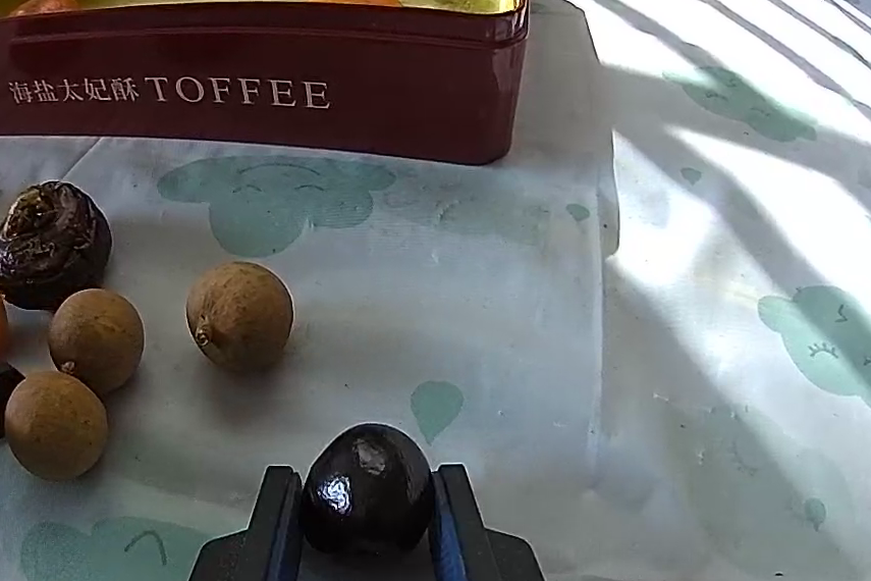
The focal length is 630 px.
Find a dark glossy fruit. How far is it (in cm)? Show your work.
Pixel: (366, 489)
Edge pixels: (303, 488), (434, 488)
Size in the image = 434 - 303 = 131 px
Real size: about 2.4 cm
Depth = focal length * real size / size in the image = 630 * 2.4 / 131 = 11.5 cm
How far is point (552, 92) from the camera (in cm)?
21.2
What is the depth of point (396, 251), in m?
0.17
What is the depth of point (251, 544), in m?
0.09
